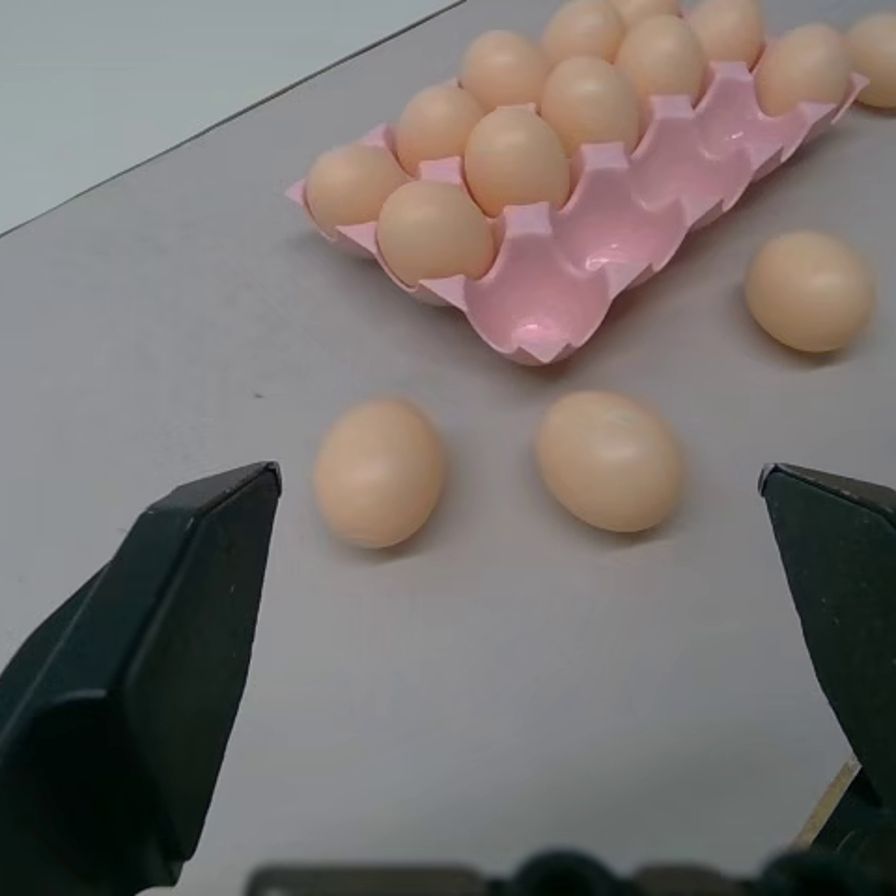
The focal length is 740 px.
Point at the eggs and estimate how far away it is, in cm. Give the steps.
Pixel: (379, 471)
Opposite edges: (379, 398), (379, 547)
Apparent span = 547 - 398 = 149 px
Physical span ≈ 4.5 cm
Depth = focal length × physical span / apparent span = 740 × 4.5 / 149 = 22.3 cm
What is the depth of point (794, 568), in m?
0.096
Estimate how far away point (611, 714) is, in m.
0.192
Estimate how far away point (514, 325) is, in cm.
25.9
